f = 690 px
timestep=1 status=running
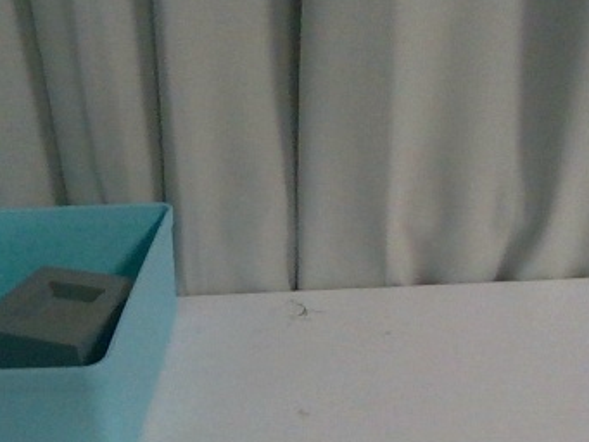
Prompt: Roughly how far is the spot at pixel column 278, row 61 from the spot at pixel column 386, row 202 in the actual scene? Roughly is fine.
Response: ~143 mm

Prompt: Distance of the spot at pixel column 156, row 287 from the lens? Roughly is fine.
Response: ~507 mm

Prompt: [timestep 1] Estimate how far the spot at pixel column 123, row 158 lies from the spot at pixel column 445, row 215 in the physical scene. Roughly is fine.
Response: ~271 mm

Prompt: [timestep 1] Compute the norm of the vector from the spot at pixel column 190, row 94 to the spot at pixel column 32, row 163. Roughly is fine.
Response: ~145 mm

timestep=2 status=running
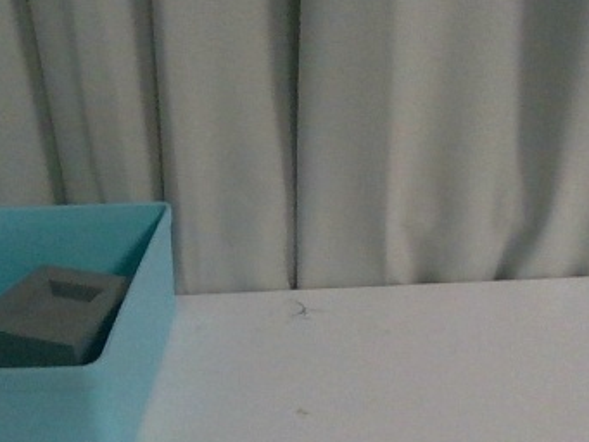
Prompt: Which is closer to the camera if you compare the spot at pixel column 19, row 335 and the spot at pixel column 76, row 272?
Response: the spot at pixel column 19, row 335

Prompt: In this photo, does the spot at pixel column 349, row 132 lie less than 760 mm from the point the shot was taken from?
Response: yes

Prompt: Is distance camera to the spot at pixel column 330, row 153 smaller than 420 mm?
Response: no

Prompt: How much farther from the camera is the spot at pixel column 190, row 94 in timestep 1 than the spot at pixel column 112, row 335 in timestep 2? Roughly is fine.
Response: 127 mm

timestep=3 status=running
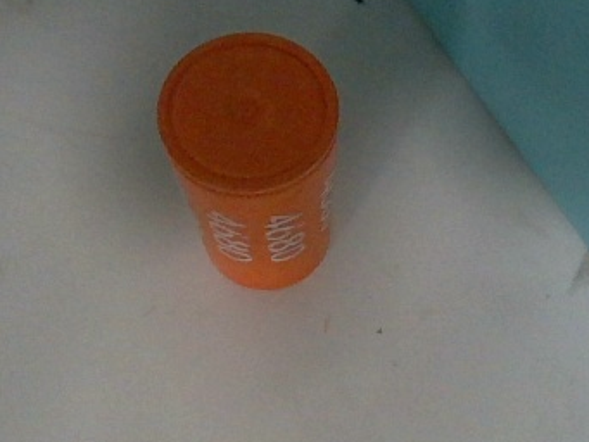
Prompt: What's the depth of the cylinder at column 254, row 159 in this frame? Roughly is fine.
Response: ~167 mm

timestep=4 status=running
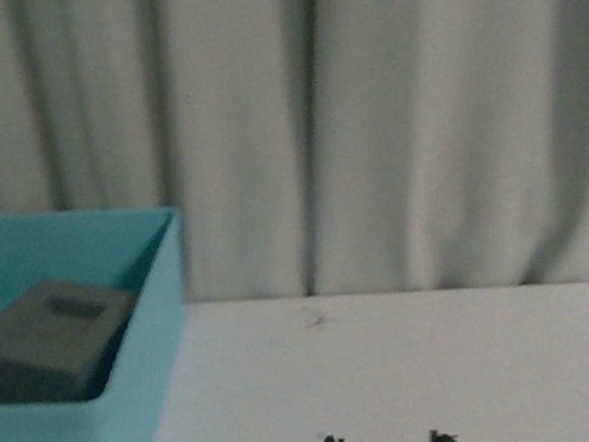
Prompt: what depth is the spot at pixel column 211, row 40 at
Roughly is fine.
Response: ~472 mm

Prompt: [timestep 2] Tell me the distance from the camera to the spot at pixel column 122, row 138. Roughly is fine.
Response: ~542 mm

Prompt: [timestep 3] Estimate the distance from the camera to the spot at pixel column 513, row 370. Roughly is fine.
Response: ~223 mm

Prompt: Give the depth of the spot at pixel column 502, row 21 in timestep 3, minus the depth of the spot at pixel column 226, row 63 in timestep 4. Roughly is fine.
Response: -267 mm

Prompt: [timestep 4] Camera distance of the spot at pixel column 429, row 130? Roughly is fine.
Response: ~506 mm

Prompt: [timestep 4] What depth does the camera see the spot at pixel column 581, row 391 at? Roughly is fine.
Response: ~484 mm

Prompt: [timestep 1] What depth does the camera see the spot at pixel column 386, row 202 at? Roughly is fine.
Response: ~575 mm

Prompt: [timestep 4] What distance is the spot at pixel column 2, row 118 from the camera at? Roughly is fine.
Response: ~500 mm

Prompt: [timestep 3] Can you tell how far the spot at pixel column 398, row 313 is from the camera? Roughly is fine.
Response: ~233 mm

